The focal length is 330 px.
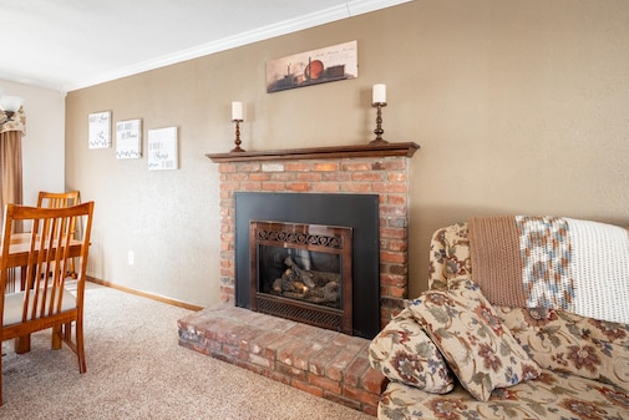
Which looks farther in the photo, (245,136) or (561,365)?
(245,136)

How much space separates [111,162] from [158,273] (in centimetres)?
137

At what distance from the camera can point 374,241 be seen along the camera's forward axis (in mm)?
2047

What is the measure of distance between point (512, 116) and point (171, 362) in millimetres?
2524

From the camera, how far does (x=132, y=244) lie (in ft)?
11.3

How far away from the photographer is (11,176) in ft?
11.2

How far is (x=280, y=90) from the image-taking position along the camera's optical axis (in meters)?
2.46

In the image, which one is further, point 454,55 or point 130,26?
point 130,26

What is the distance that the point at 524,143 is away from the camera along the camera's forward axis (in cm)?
182

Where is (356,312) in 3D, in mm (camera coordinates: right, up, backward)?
(261, -636, -2107)

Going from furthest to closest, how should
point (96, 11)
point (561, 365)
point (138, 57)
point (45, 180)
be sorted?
point (45, 180), point (138, 57), point (96, 11), point (561, 365)

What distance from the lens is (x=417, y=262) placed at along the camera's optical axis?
82.6 inches

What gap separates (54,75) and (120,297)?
2524 millimetres

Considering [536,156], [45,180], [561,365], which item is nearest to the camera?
[561,365]

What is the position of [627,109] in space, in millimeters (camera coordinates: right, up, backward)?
(1510, 493, -1611)

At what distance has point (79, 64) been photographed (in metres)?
3.14

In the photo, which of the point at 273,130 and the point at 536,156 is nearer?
the point at 536,156

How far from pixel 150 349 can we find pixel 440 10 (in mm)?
2894

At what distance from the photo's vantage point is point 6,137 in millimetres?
3379

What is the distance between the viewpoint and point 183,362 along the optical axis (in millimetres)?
2131

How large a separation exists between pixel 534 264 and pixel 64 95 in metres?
4.99

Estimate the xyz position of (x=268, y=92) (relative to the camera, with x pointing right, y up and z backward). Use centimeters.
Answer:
(-37, 92, -252)

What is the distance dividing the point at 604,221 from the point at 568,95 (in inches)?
26.0
